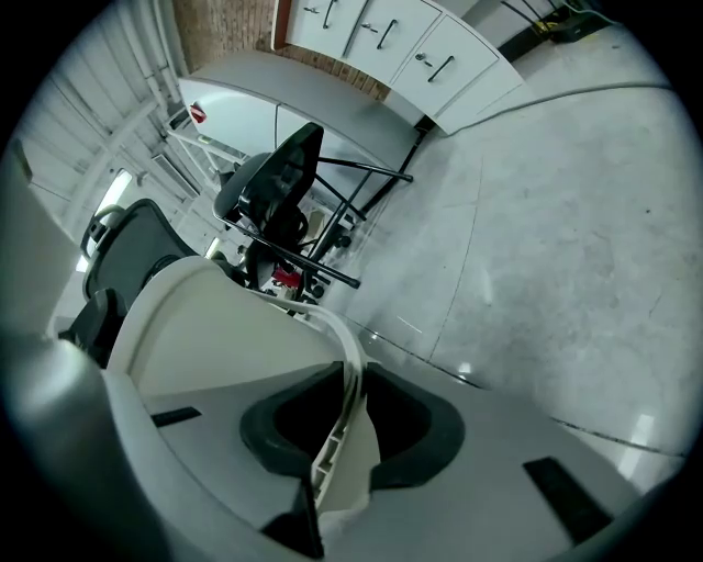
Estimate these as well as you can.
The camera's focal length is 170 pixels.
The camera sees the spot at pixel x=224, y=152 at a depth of 862 millimeters.
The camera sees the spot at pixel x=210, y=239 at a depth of 3460 millimeters.
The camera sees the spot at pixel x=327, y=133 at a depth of 585 millimeters.
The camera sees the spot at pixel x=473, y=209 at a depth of 202 millimeters.
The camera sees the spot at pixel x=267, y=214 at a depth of 528 millimeters.
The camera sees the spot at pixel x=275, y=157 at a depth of 366 millimeters.
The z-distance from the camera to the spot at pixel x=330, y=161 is 606 millimeters.
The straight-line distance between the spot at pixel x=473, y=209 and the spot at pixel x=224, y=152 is 1621 millimeters.
